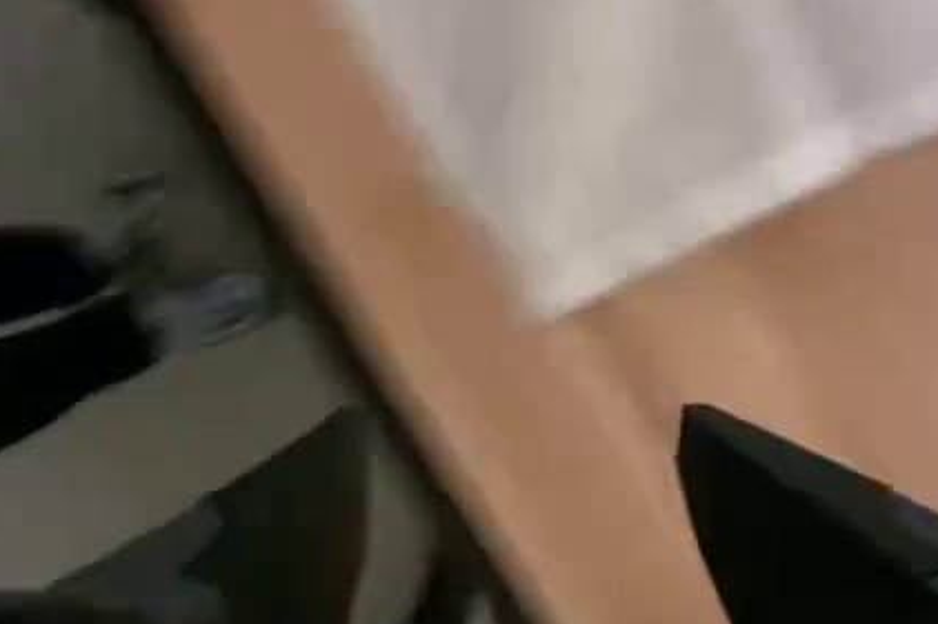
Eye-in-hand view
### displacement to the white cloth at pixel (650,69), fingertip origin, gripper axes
3.4 cm right, 5.1 cm up, 10.9 cm forward

